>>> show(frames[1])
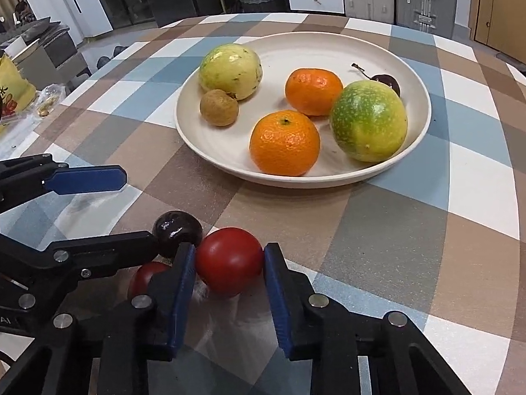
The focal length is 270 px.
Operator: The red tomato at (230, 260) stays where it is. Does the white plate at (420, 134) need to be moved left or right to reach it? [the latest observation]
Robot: left
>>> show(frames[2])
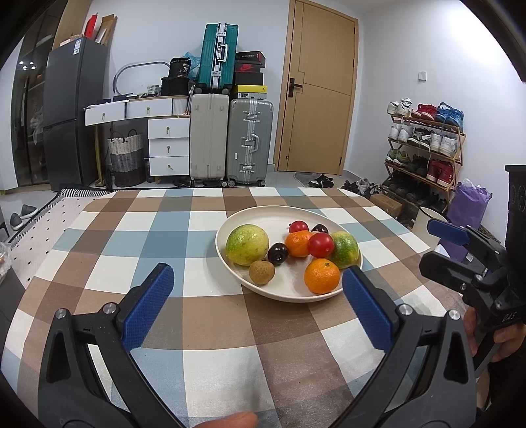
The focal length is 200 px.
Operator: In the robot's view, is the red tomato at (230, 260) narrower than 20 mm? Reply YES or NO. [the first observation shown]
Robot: NO.
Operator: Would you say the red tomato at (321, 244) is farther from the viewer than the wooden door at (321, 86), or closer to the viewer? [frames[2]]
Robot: closer
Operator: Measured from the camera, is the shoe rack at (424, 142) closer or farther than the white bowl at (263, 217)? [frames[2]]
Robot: farther
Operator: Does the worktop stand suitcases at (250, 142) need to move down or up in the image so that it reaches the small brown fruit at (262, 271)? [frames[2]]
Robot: down
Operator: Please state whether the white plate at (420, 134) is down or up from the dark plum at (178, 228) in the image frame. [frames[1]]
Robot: up
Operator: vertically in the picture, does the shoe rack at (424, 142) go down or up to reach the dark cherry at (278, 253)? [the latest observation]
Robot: down
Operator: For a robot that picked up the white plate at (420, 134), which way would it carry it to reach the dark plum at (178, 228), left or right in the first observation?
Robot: left
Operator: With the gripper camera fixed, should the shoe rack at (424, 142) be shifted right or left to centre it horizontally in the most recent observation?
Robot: left
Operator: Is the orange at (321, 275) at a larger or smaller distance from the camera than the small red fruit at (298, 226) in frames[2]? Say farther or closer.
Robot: closer
